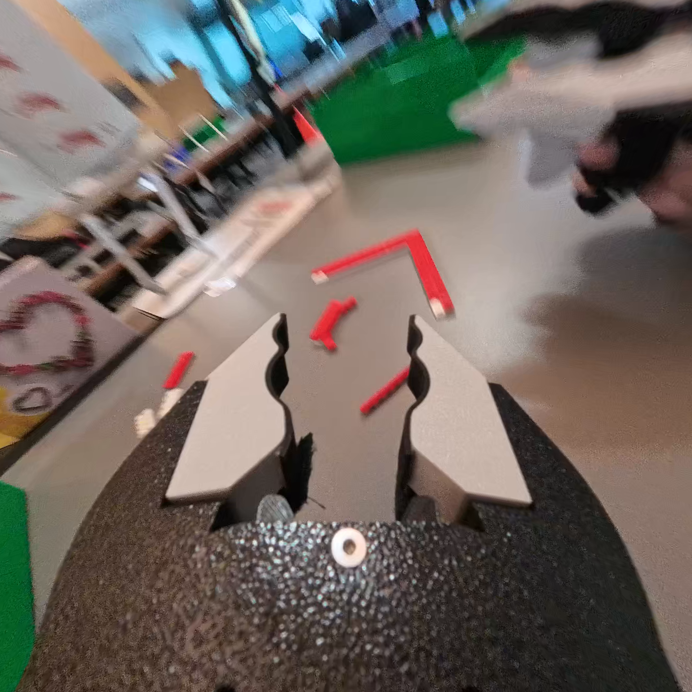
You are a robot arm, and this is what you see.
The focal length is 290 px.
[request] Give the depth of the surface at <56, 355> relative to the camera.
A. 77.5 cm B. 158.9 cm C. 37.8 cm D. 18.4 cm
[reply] C.
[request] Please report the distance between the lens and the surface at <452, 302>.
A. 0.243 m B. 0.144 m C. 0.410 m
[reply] A.
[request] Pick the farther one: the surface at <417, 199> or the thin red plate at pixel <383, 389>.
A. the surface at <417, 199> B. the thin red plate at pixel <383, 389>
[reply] A.
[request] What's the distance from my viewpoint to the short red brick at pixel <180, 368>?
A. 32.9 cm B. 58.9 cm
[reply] A.
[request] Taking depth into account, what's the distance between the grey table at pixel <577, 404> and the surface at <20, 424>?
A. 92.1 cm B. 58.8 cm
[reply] B.
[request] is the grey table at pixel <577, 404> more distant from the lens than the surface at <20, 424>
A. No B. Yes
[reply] A.
